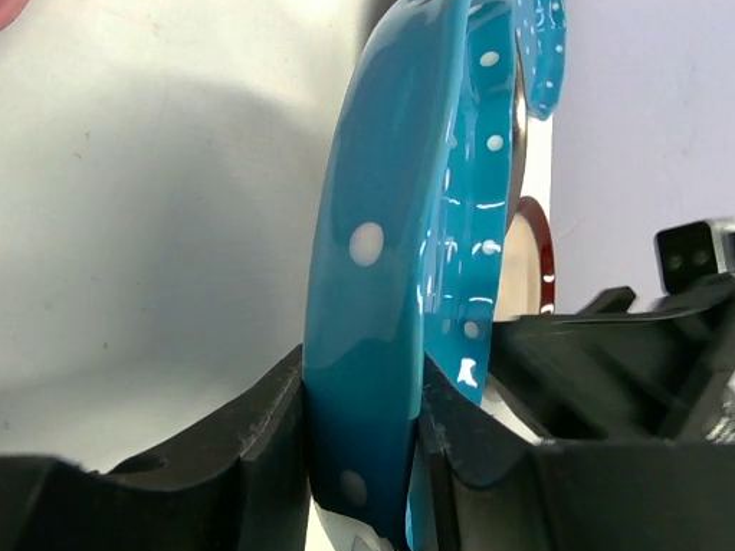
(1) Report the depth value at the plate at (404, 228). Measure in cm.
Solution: 10.5 centimetres
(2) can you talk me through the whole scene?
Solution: a shiny blue dish with white spots stands on edge in the middle, gripped at the bottom of the view. behind it there's more spotted blue dishware and something pale with a brown rim. the surface on the left is whitish with a soft shadow on it, and blurry black hardware sticks in from the right.
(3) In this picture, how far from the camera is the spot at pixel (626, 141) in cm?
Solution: 69.7 centimetres
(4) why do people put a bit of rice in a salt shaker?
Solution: the rice soaks up moisture so the salt doesn't clump.
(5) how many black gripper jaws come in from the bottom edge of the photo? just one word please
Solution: two
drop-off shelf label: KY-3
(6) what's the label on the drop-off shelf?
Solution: it's KY-3
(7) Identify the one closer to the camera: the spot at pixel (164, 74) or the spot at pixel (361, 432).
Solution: the spot at pixel (361, 432)
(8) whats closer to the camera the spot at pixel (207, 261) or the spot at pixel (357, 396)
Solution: the spot at pixel (357, 396)
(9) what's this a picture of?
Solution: a close-up of a black gripper around a glossy blue dish with white spots, with other dishware behind it.
